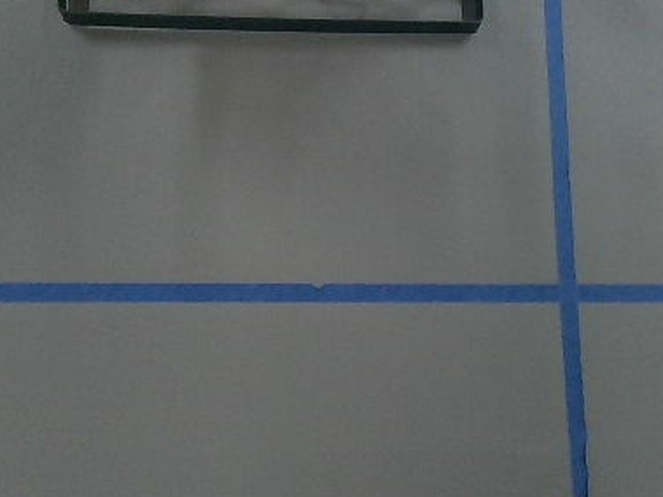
Q: From this vantage point, how far off is point (408, 266)?
a: 429 millimeters
b: 139 millimeters
c: 244 millimeters
A: a
Q: How far is point (230, 475) away from point (408, 266)?
a: 252 millimeters
b: 827 millimeters
c: 139 millimeters
d: 456 millimeters
A: c
Q: What's the depth of point (195, 77) in this frame?
a: 442 millimeters
b: 44 millimeters
c: 94 millimeters
d: 204 millimeters
A: a
Q: How far off is point (72, 186) from whoever took this picture?
a: 429 millimeters
b: 260 millimeters
A: a
Q: In this picture, how far from the camera is point (230, 475)?
a: 407 millimeters
b: 228 millimeters
c: 127 millimeters
d: 71 millimeters
A: a
Q: What's the camera's distance to point (16, 151)?
a: 248 millimeters
b: 431 millimeters
c: 1309 millimeters
d: 751 millimeters
A: b
Q: How far from the camera would you say point (104, 373) is?
a: 413 millimeters
b: 194 millimeters
c: 43 millimeters
d: 91 millimeters
A: a
Q: What's the length of the vector from point (16, 151) to point (72, 186)?
a: 18 millimeters
b: 34 millimeters
A: b
